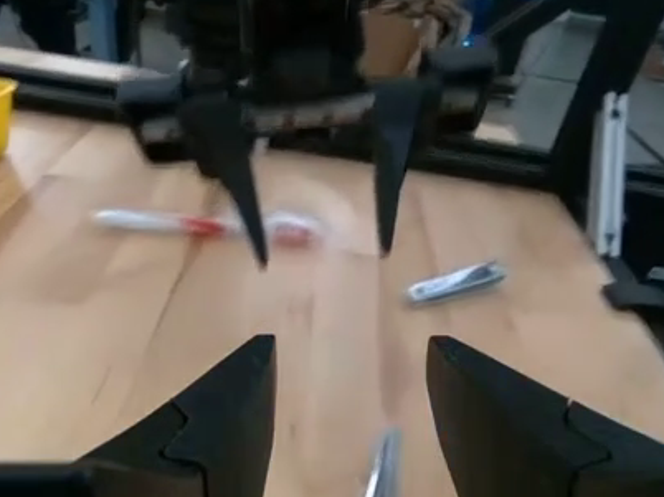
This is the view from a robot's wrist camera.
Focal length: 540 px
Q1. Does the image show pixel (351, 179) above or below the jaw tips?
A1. above

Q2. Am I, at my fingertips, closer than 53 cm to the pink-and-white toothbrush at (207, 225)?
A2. yep

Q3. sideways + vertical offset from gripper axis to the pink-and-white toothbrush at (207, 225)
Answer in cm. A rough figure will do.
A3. left 9 cm / down 5 cm

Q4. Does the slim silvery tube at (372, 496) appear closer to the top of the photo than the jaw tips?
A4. nope

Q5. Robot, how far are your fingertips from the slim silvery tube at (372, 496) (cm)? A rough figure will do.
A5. 16 cm

